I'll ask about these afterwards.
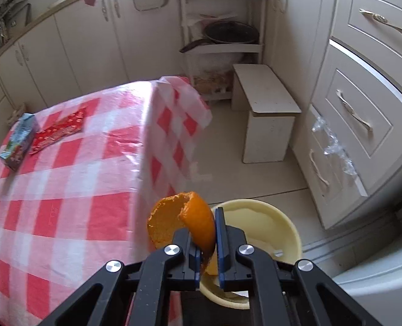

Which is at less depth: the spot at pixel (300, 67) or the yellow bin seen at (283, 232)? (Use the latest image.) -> The yellow bin seen at (283, 232).
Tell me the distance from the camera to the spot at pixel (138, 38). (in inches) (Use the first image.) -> Around 32.6 in.
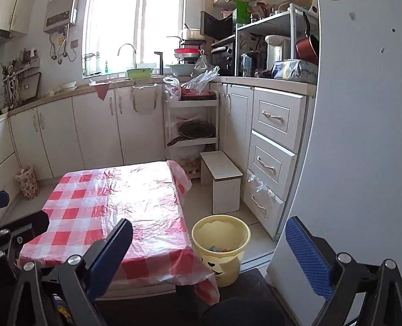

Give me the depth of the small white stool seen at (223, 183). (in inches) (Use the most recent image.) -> Around 40.8 in.
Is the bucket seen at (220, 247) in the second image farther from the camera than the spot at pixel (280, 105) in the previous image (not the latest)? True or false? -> True.
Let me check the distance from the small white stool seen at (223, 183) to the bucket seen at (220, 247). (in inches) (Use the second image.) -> Around 15.0 in.
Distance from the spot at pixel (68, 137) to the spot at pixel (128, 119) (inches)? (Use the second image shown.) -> Around 21.5 in.
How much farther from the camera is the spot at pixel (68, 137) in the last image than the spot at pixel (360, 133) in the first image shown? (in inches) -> 37.4 in.
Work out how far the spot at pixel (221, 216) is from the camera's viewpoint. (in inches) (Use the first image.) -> Around 4.2 in.
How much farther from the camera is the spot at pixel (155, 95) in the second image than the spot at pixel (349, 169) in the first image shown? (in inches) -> 35.0 in.
